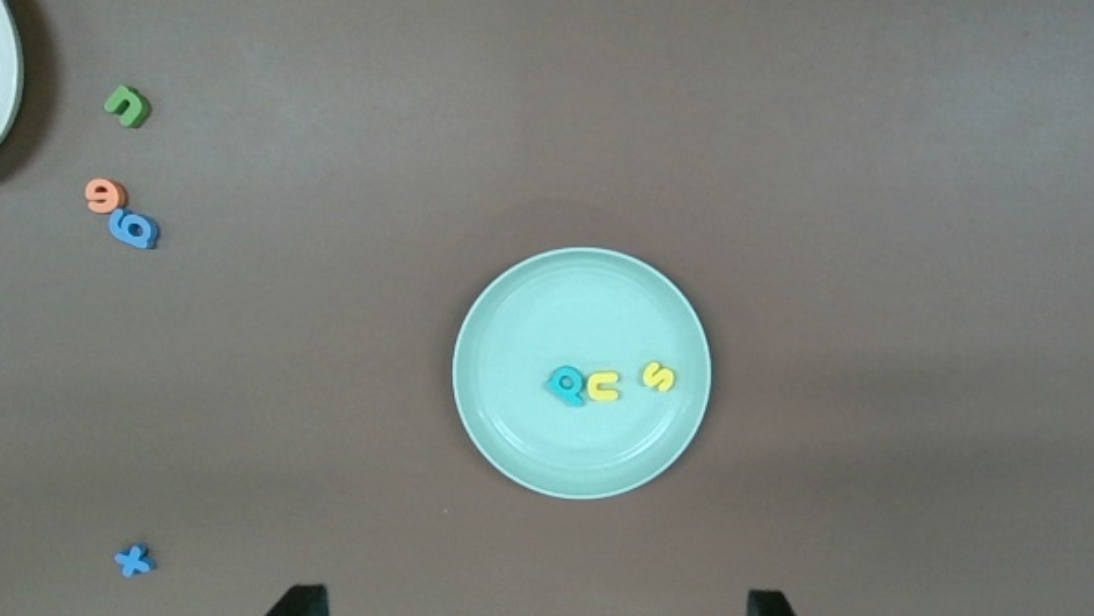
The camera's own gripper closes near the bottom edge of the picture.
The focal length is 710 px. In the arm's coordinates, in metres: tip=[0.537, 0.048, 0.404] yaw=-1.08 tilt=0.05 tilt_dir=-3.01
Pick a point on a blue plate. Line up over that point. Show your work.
Blue plate: at (576, 316)
Going straight down, the gripper lands at: (581, 341)
Offset right in the picture ≈ -0.003 m
Offset up in the picture ≈ 0.020 m
Picture right, in the arm's axes = (cos(yaw), sin(yaw)) = (cos(-1.08), sin(-1.08)) = (0.471, -0.882)
Picture up, in the arm's axes = (-sin(yaw), cos(yaw)) = (0.882, 0.471)
Move = offset right · picture right + offset up · picture up = -0.003 · (0.471, -0.882) + 0.020 · (0.882, 0.471) = (0.016, 0.012) m
Goal = tip + move = (0.537, 0.048) + (0.016, 0.012) = (0.553, 0.060) m
Distance to move = √(0.016² + 0.012²) = 0.02000 m
Lined up to begin with (within 0.02 m)? 0.02000 ≥ 0.02, so no
